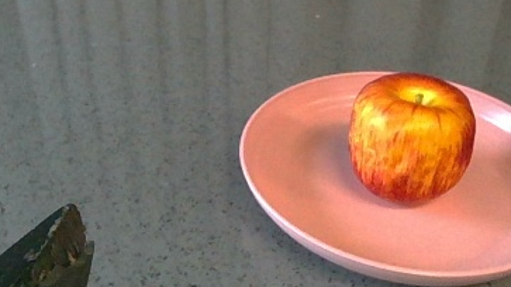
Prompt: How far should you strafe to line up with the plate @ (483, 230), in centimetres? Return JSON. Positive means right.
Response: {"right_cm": 11.4}

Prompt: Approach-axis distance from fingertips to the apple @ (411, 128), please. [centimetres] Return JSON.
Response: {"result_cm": 16.4}

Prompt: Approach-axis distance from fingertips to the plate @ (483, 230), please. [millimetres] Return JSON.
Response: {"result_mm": 151}

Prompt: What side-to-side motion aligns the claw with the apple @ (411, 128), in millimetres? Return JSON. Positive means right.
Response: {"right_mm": 70}

